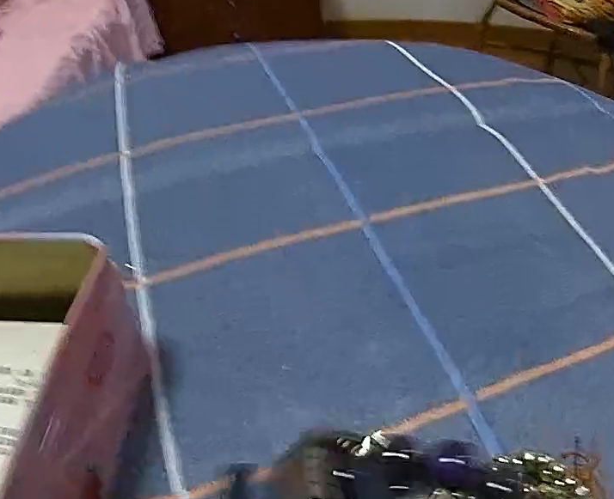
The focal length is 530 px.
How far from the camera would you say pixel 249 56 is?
0.332 m

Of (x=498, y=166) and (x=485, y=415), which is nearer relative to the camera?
(x=485, y=415)

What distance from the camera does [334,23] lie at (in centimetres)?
195.5

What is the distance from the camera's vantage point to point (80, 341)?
12.1 centimetres

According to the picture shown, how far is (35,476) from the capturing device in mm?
98

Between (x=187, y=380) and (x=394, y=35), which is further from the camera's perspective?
(x=394, y=35)

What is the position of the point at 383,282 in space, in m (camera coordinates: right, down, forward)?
(0.028, 0.011, 0.189)

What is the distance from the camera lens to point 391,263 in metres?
0.196

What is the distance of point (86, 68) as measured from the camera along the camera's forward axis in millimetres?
970

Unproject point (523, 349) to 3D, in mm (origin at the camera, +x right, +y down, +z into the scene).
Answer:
(73, 32, 165)

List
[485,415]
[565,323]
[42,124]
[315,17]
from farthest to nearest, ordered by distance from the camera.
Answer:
[315,17] → [42,124] → [565,323] → [485,415]

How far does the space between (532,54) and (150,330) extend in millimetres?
1831

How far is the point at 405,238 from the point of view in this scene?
8.09 inches

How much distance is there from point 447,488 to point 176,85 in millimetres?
271

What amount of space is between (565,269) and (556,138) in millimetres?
100

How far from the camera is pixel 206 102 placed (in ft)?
0.944

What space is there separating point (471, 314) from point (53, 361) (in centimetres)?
13.4

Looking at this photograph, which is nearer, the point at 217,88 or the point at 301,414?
the point at 301,414

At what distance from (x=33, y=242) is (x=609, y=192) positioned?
0.797 feet

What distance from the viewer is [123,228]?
0.216m

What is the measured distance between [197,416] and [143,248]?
8.2cm

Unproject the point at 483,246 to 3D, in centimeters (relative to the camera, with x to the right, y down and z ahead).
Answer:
(6.9, -0.3, 20.2)

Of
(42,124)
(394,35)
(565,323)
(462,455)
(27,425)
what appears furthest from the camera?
(394,35)
